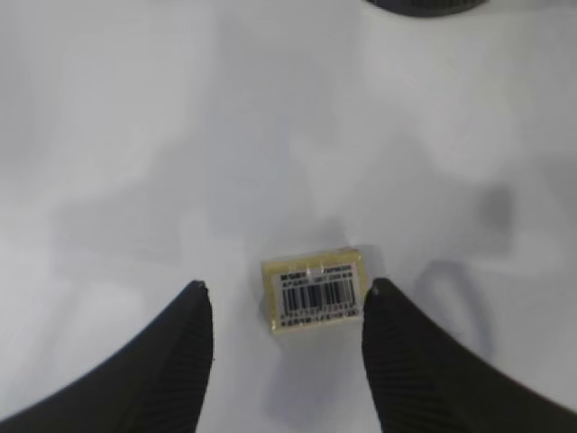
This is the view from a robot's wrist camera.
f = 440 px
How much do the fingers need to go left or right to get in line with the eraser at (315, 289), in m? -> right: 0.010
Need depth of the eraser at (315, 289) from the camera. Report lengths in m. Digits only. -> 0.141
